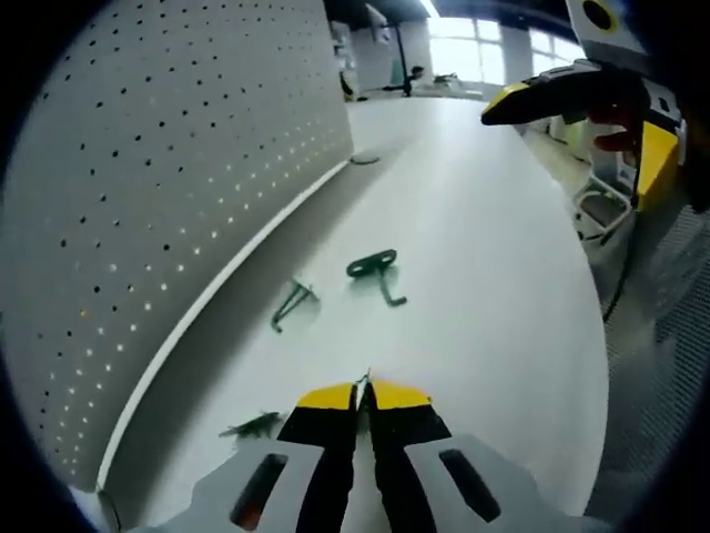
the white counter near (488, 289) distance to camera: 17.0 centimetres.
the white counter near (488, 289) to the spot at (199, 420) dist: 25.4 centimetres.
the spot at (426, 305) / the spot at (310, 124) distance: 29.8 centimetres.
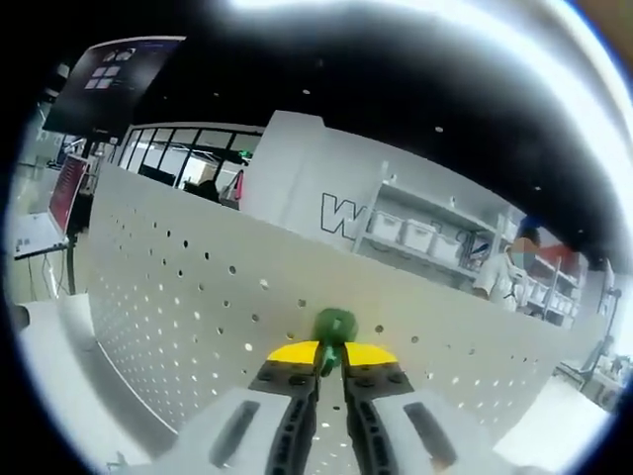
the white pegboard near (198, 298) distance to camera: 13.6 centimetres.
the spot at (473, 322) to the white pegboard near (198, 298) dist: 20.2 centimetres.
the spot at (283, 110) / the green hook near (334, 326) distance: 337.0 centimetres.
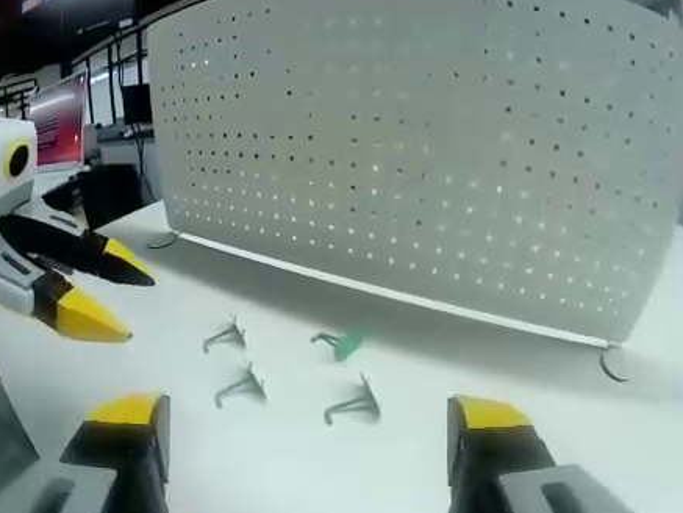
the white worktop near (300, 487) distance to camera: 18.9 centimetres.
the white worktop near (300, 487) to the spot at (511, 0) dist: 43.0 centimetres.
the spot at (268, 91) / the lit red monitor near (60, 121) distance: 66.0 centimetres.
